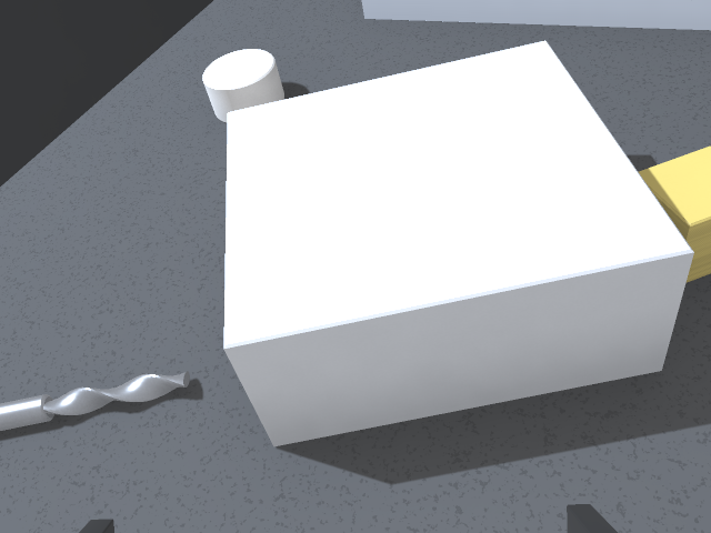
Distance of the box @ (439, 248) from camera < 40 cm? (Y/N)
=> Y
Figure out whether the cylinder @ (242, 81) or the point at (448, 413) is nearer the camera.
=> The point at (448, 413)
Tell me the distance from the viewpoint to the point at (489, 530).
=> 21.6 cm
